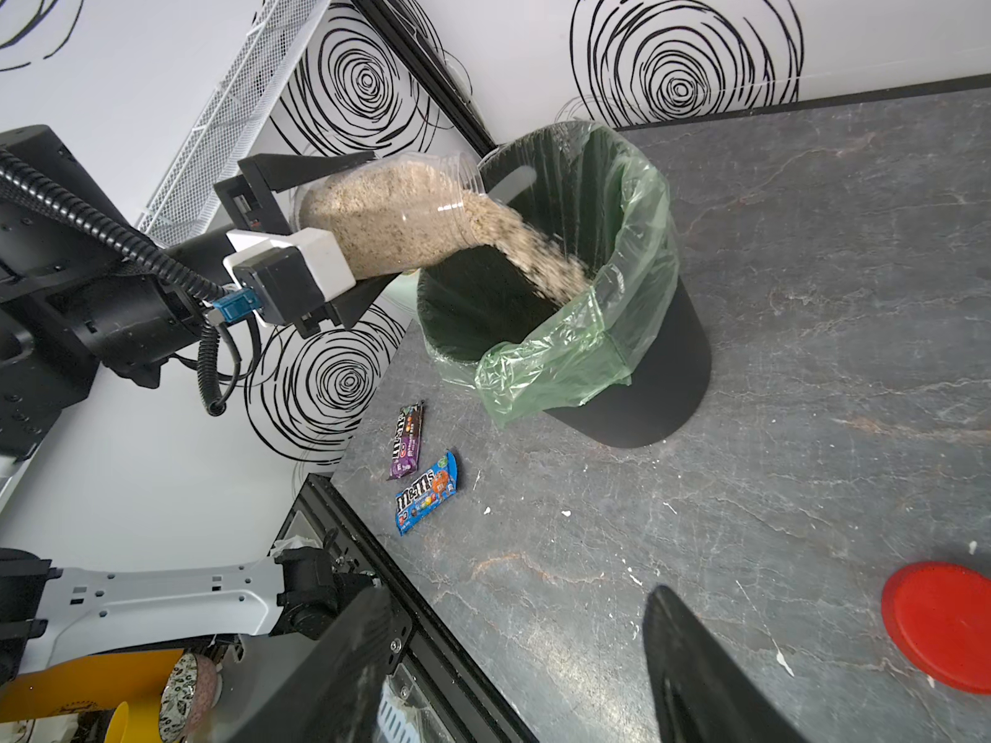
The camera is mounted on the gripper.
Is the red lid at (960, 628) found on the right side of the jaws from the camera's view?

Yes

